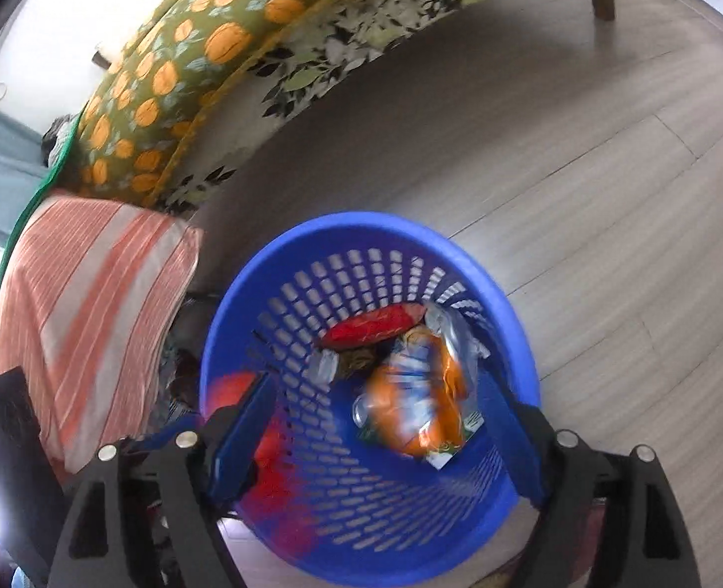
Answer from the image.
How far from the camera would you say pixel (272,93) is?
[A] 98.4 cm [B] 37.6 cm [C] 60.9 cm [D] 23.3 cm
B
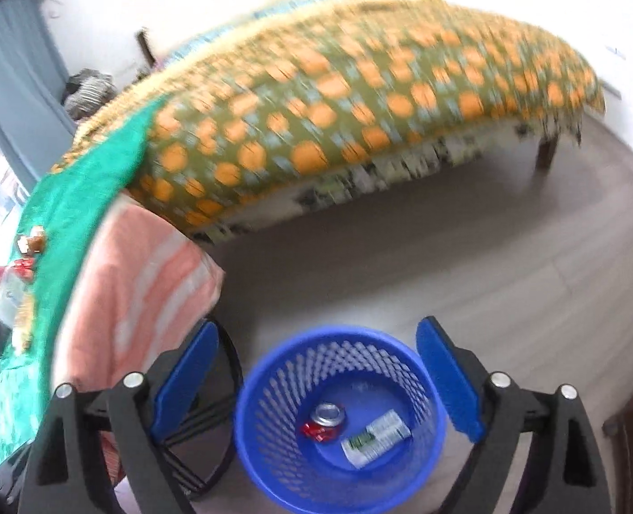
How far from the camera would you say pixel (505,264) is?
[A] 118.5 cm [B] 256.4 cm [C] 25.3 cm [D] 54.8 cm
D
